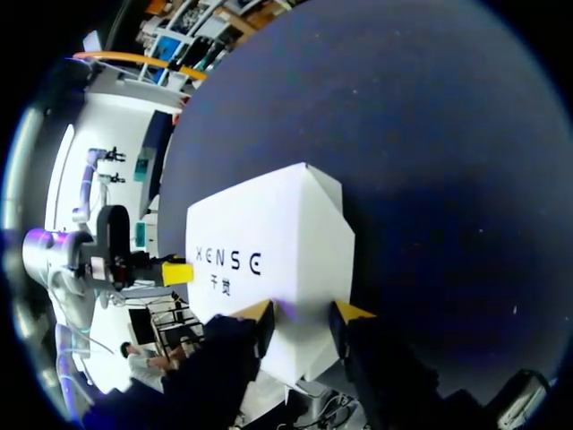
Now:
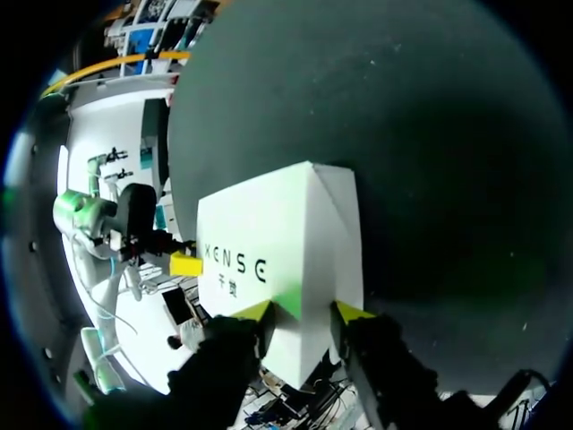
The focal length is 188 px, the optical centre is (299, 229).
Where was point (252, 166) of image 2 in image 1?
[246, 170]
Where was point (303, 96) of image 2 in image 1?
[301, 113]
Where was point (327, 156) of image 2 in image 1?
[314, 157]
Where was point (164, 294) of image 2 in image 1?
[130, 311]
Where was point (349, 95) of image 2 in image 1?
[337, 111]
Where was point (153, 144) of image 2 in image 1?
[151, 157]
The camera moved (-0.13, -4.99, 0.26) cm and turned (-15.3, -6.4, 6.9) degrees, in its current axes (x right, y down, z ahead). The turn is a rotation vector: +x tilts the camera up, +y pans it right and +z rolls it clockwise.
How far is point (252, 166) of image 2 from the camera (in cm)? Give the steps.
Match in image 1: (246, 170)
Lens distortion: small
Without the rotation = (246, 170) rotated by (15.3, 6.4, -6.9) degrees = (252, 118)
Disparity in y = 118 - 166 = -48 px
Pixels from centre = 118 - 229 = -111 px
Depth = (focal length * move down - pixels from centre * move ahead) / disparity = (188 * (-4.99) - (-111) * 0.26) / (-48) = (-938.12 - (-28.86)) / (-48) = -909.26 / (-48) = 18.9 cm
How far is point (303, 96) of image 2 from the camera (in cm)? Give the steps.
Match in image 1: (301, 113)
Lens distortion: too large to triangulate
Estimated depth ~ 12.5 cm
